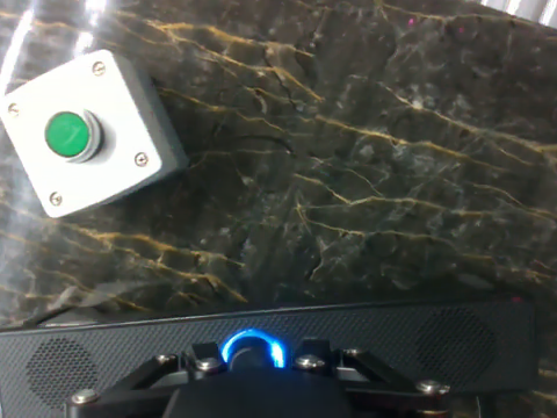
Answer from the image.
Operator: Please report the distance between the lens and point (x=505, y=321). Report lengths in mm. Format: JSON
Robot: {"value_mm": 288}
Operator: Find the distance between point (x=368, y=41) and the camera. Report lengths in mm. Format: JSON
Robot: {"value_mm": 340}
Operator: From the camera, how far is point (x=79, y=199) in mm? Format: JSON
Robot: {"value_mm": 284}
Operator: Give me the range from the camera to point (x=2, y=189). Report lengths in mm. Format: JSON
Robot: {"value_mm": 359}
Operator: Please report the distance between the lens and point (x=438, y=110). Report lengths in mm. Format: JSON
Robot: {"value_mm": 341}
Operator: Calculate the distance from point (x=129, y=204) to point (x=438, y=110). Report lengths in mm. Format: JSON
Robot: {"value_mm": 214}
